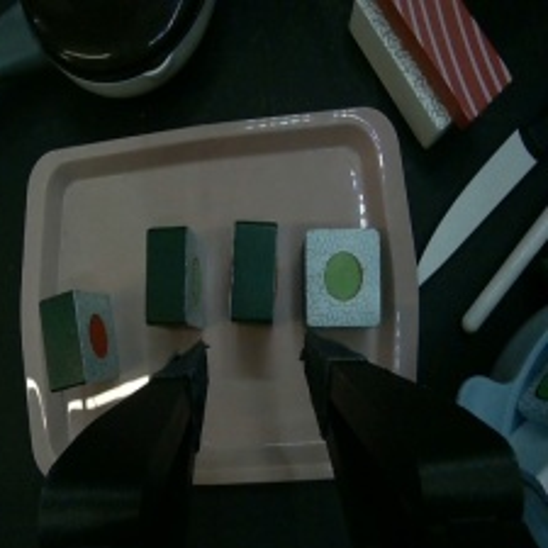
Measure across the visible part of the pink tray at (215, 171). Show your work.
Real size ≈ 21.7 cm
Edge pixels: (22, 318), (418, 288)
Size in the image = √((418 - 22)² + (318 - 288)²) = 397 px
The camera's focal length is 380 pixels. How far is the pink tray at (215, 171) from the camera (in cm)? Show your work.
Depth = focal length × real size / size in the image = 380 × 21.7 / 397 = 20.8 cm
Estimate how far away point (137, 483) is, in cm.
7.2
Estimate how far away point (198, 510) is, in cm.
20.6
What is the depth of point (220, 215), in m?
0.214
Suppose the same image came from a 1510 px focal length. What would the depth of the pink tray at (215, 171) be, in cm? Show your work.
Depth = focal length × real size / size in the image = 1510 × 21.7 / 397 = 82.5 cm
